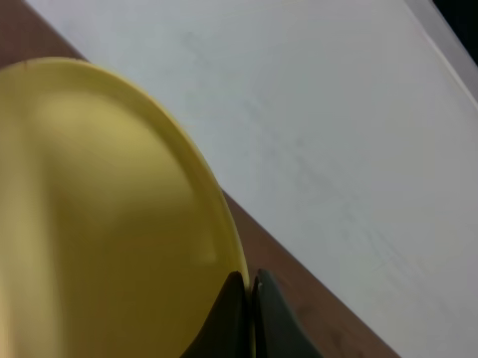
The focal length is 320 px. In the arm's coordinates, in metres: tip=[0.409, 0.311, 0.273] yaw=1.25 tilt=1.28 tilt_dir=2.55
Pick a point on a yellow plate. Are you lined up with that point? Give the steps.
Yellow plate: pixel (65, 219)
Spot straight below the gripper: (191, 319)
Error right in the image ≈ -0.046 m
Error up in the image ≈ 0.034 m
Image right, in the arm's axes = (cos(yaw), sin(yaw)) = (cos(1.25), sin(1.25)) = (0.315, 0.949)
Image up, in the arm's axes = (-sin(yaw), cos(yaw)) = (-0.949, 0.315)
Move = error right × image right + error up × image up = -0.046 × (0.315, 0.949) + 0.034 × (-0.949, 0.315) = (-0.047, -0.033) m
New position = tip + move = (0.409, 0.311) + (-0.047, -0.033) = (0.362, 0.278) m
Length of the move = √((-0.047)² + (-0.033)²) = 0.057 m
Lined up (within 0.02 m)? 0.057 ≥ 0.02, so no
